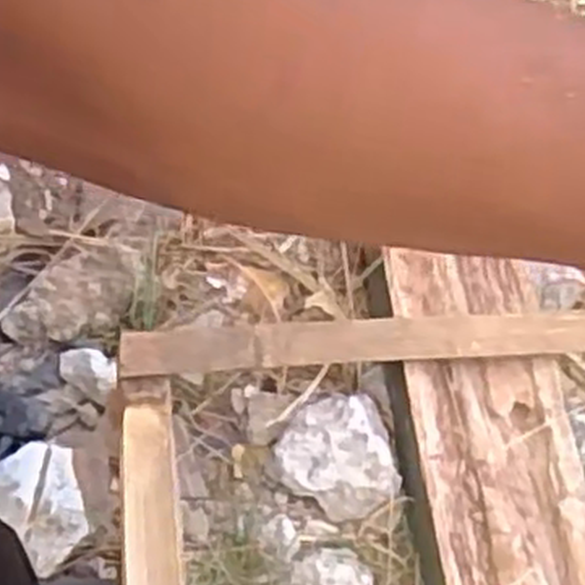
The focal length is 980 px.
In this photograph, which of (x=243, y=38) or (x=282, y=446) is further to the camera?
(x=282, y=446)

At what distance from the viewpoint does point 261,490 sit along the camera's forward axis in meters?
0.684

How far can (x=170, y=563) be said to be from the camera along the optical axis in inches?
22.85

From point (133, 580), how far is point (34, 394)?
0.574 ft

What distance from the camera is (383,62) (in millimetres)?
203

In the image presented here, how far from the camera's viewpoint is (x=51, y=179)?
0.825 m

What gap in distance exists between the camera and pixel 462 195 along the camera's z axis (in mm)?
206

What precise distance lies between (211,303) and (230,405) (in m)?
0.085

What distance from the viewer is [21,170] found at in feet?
2.701

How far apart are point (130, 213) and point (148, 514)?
281 mm

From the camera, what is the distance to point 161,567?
0.579m

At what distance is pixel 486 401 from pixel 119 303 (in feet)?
0.907

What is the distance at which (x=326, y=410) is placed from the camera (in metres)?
0.678

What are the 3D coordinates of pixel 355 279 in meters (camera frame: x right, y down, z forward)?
(0.051, -0.010, 0.791)

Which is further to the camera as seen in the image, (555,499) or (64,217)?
(64,217)

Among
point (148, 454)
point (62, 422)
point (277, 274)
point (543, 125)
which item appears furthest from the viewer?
point (277, 274)

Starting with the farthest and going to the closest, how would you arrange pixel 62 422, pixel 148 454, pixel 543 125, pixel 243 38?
pixel 62 422 → pixel 148 454 → pixel 243 38 → pixel 543 125

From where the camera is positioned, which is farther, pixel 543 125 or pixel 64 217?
pixel 64 217

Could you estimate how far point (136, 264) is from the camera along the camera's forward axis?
746mm

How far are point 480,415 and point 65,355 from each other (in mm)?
301

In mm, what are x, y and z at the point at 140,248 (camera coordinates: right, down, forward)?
(-119, -34, 767)

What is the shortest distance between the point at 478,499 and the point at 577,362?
0.169 m

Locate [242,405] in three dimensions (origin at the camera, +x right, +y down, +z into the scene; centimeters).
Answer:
(-3.7, 8.4, 72.2)
